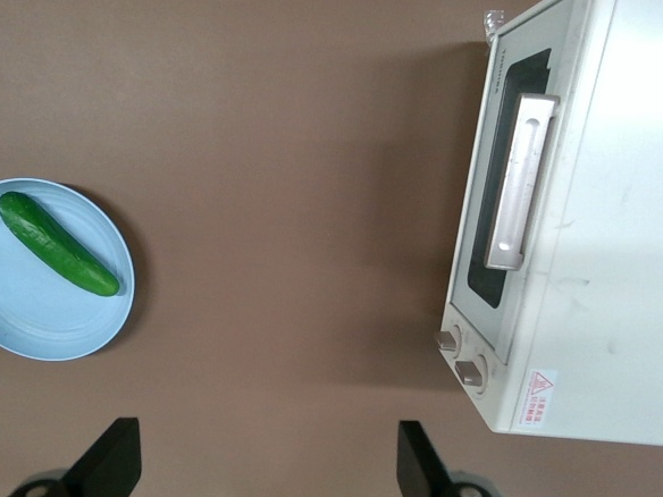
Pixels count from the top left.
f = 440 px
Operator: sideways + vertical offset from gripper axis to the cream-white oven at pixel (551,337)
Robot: right: 20.5 centimeters / down: 2.5 centimeters
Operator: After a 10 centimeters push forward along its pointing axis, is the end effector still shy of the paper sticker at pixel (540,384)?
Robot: yes
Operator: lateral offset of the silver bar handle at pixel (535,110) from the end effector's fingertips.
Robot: right: 17.9 centimeters
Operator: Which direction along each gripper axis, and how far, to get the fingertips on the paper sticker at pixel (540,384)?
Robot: right: 20.3 centimeters / down: 6.6 centimeters / forward: 19.7 centimeters
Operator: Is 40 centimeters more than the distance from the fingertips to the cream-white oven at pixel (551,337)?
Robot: yes
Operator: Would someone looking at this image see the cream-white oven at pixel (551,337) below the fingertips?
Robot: no
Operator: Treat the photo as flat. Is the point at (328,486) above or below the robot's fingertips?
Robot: below
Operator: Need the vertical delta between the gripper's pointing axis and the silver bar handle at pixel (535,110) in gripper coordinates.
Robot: up: 15.0 centimeters
